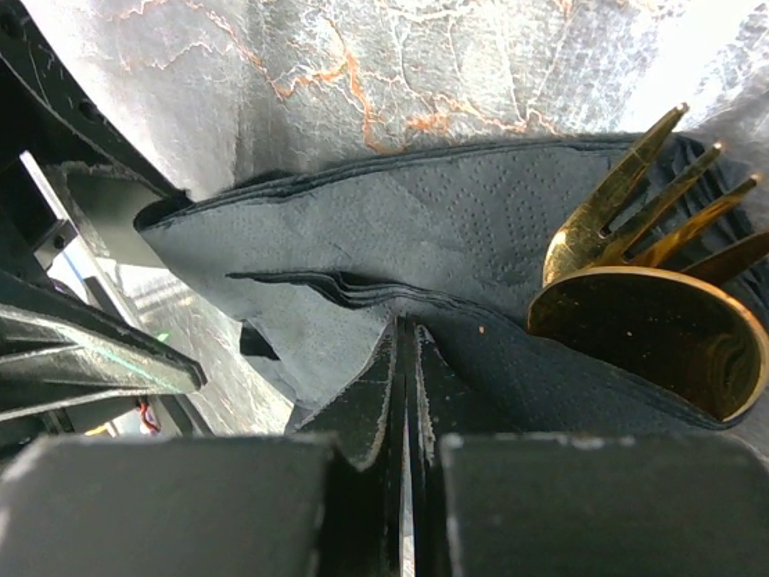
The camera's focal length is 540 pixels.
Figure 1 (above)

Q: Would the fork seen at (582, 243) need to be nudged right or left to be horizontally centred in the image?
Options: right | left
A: left
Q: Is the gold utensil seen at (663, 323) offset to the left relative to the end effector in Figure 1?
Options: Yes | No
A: No
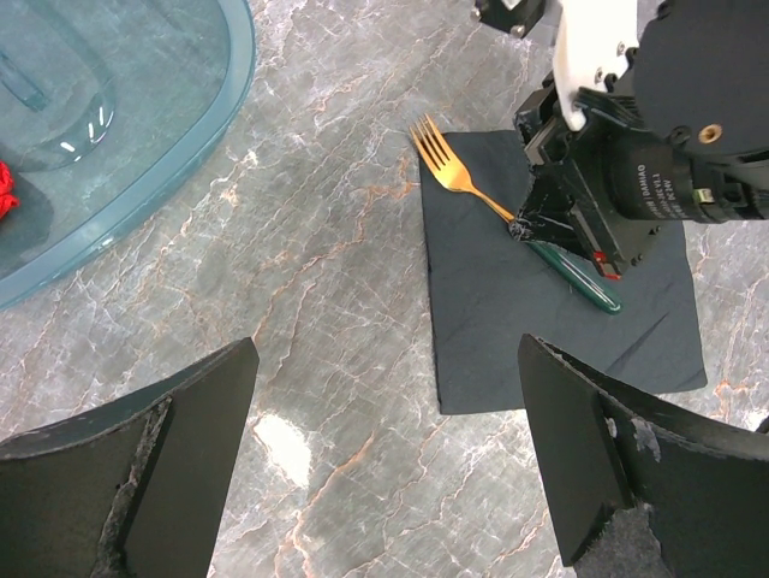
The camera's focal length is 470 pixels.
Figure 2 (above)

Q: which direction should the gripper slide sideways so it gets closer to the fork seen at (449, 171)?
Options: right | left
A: right
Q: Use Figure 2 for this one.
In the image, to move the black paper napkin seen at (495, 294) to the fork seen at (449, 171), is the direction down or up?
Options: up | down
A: up
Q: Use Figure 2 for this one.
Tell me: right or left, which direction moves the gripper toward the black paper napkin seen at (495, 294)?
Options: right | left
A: right
